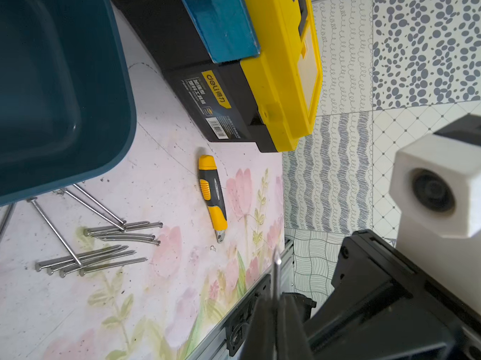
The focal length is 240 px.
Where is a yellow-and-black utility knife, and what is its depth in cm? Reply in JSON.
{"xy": [211, 185], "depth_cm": 38.4}
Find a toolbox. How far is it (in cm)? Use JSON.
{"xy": [225, 29], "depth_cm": 22.6}
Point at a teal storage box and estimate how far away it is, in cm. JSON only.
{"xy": [39, 116], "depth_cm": 20.0}
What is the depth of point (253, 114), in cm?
31.9
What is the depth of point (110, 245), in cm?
25.8
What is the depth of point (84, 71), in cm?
21.2
